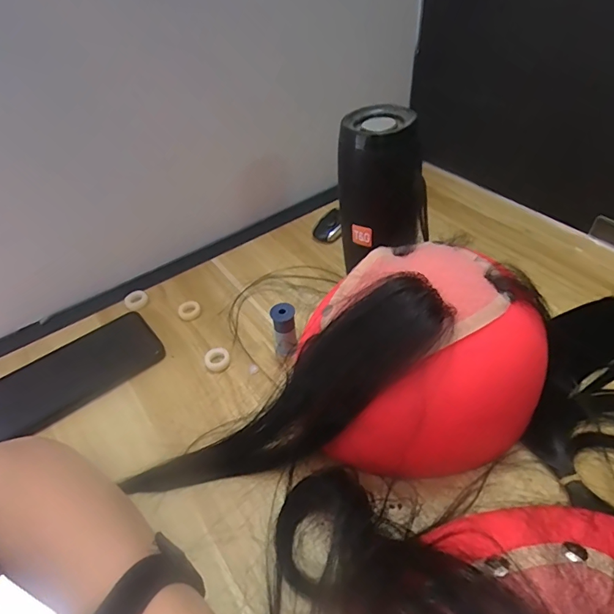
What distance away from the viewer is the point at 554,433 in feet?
1.074

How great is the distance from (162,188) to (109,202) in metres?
0.060

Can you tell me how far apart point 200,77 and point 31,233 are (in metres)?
0.174

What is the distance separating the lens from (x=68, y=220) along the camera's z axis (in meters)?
0.332

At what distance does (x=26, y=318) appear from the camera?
0.454 m

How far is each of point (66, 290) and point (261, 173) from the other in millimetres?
252

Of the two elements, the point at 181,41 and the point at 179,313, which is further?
the point at 179,313

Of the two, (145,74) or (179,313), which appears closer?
(145,74)

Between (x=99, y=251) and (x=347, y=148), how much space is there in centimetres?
25.0

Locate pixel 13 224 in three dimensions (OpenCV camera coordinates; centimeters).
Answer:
(-20.4, -5.7, 29.7)

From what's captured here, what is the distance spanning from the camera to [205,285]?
48.1cm

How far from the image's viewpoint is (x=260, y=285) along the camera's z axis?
1.566ft

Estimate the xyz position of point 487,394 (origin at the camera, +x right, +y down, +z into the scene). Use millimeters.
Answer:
(113, 55, 268)

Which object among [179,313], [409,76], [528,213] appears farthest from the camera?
[409,76]

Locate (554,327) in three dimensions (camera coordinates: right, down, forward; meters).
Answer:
(0.231, 0.019, 0.399)

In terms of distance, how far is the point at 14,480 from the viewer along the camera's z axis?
0.869 feet

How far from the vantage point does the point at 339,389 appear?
0.888 feet

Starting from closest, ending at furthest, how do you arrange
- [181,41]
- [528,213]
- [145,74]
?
[145,74] < [181,41] < [528,213]

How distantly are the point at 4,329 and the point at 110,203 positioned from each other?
0.715 ft

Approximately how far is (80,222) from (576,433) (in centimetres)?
42.0

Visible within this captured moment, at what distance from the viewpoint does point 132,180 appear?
337 mm

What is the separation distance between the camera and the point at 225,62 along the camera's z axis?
1.126 feet
